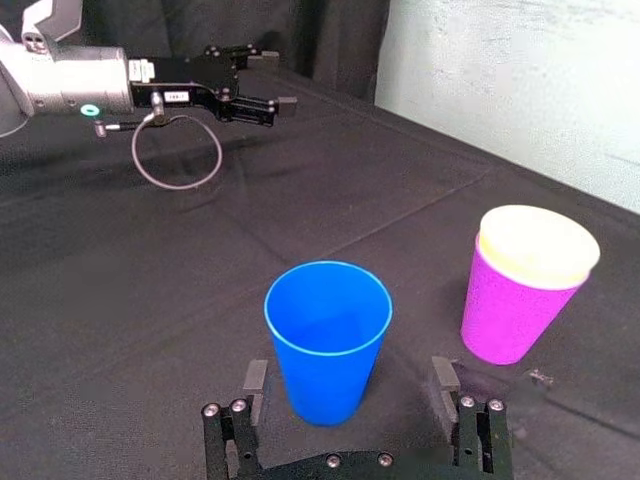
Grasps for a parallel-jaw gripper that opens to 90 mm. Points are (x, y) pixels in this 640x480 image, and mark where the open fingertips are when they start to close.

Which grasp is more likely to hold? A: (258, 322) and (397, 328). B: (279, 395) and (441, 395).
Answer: A

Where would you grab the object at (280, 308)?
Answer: [[250, 336], [404, 342]]

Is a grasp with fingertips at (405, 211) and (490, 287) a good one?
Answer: No

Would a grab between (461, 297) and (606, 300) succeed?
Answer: Yes

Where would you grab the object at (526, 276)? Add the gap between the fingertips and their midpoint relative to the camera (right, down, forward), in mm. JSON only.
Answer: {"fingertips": [[455, 249], [596, 304]], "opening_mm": 85, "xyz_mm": [122, 18, 243]}

